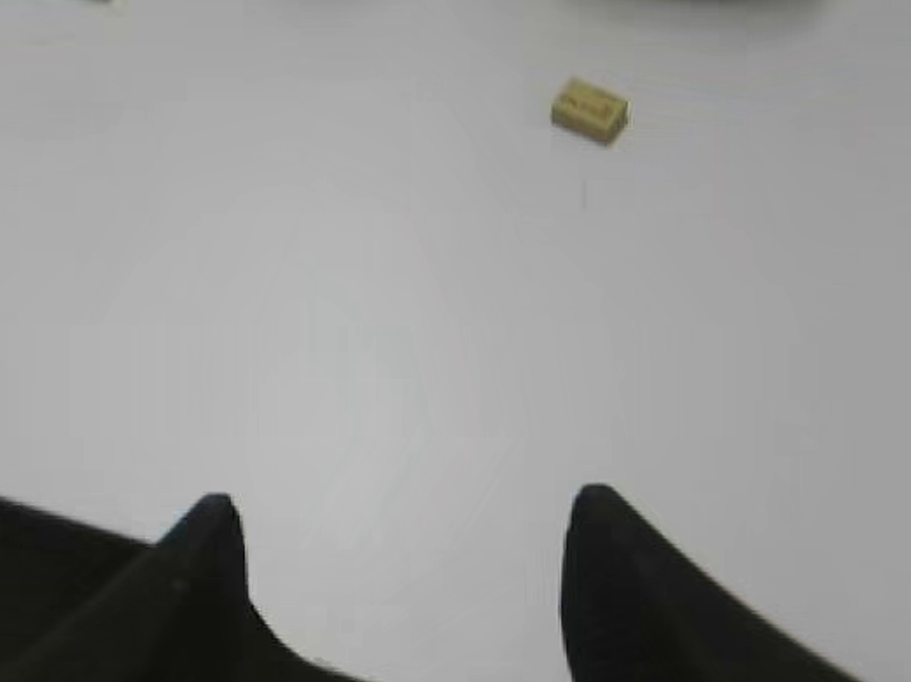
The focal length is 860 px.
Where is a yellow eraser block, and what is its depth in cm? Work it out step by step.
Position in the image: (583, 111)
Edge pixels: (556, 97), (624, 125)
Size in pixels = √((624 - 556)² + (125 - 97)²) = 74 px
Physical size ≈ 3.5 cm
Depth = focal length · physical size / size in pixels = 860 · 3.5 / 74 = 40.7 cm
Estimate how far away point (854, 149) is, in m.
0.40
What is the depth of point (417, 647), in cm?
31.7
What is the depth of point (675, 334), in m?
0.36
